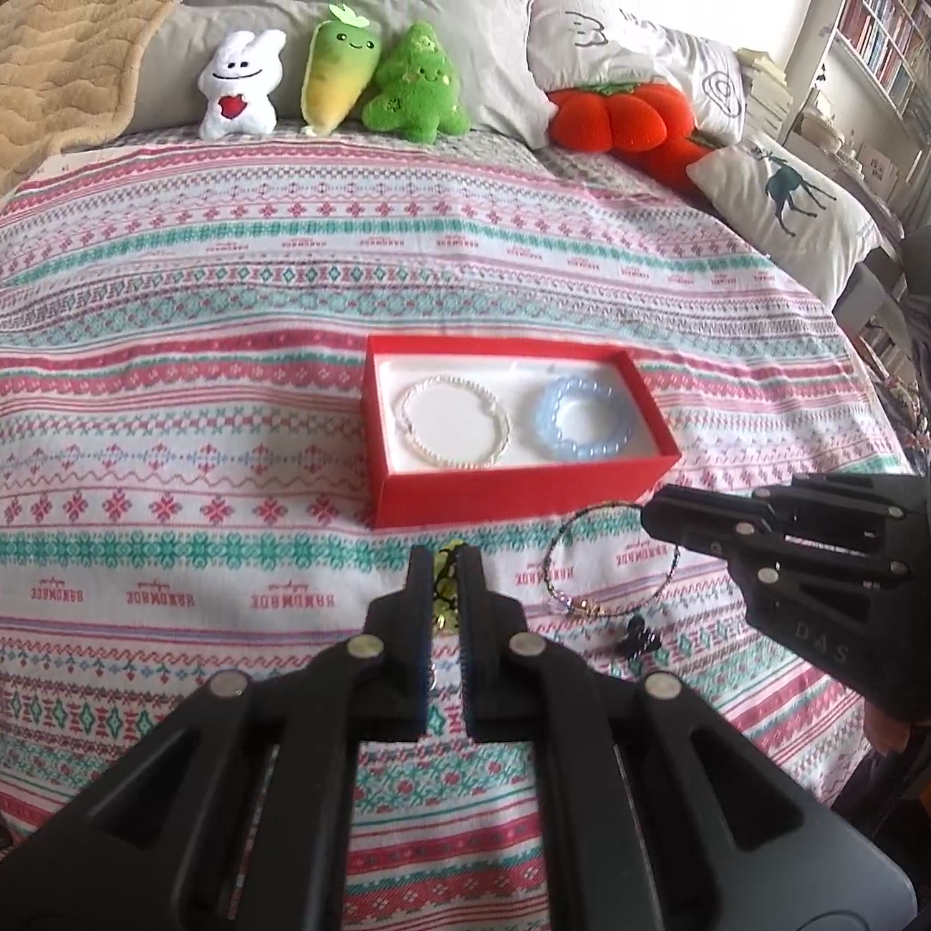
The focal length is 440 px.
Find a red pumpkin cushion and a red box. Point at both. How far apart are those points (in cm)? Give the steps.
Red pumpkin cushion: at (611, 114), depth ≈ 59.5 cm
Red box: at (504, 494), depth ≈ 22.1 cm
Offset in the image plane ≈ 70.4 cm
Depth offset = 59.5 - 22.1 = 37.4 cm
Distance = sqrt(offset in the image plane^2 + depth offset^2) = sqrt(70.4^2 + 37.4^2) = 79.7 cm
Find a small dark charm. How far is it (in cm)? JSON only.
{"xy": [637, 637], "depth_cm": 20.9}
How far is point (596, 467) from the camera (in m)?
0.22
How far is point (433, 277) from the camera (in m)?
0.32
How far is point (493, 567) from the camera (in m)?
0.23
